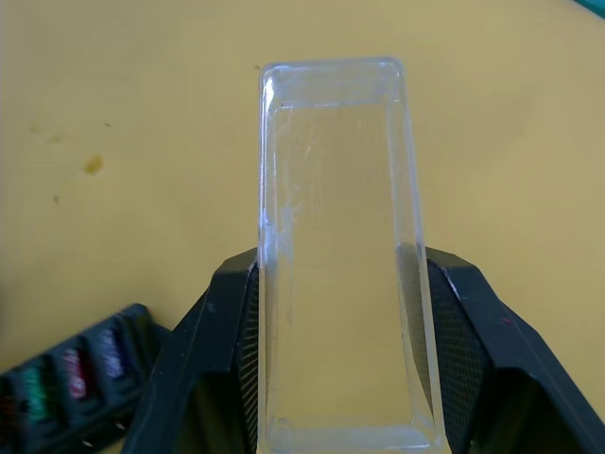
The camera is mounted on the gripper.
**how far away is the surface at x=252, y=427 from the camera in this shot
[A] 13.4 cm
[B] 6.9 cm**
[B]

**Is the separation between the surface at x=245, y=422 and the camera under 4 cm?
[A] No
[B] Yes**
[A]

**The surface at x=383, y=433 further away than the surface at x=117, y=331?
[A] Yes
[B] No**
[B]

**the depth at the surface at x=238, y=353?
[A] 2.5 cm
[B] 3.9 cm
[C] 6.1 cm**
[C]

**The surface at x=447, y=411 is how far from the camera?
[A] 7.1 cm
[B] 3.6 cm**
[A]

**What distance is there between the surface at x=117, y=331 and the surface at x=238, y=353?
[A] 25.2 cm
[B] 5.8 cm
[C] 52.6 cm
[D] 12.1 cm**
[D]

